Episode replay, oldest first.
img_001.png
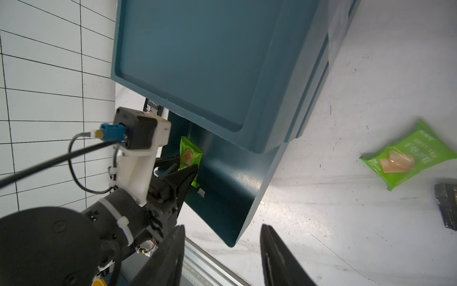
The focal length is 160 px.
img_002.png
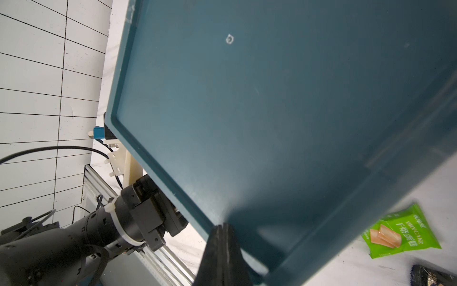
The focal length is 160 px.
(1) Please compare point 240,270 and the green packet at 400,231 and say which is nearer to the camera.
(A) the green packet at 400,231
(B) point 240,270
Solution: B
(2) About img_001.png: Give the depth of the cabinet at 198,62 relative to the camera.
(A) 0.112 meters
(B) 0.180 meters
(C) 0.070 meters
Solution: A
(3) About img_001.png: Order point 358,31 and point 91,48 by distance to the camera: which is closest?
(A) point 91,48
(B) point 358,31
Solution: B
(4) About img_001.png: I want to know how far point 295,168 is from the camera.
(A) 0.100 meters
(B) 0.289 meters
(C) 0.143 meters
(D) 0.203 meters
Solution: B
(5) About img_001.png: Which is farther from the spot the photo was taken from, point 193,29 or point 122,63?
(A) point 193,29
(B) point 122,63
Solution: B
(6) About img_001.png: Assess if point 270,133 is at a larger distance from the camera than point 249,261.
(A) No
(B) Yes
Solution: A
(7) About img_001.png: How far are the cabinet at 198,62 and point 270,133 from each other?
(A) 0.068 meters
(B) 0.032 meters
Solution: A
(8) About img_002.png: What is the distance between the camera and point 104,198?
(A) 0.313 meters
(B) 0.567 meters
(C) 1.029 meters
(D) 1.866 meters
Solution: B
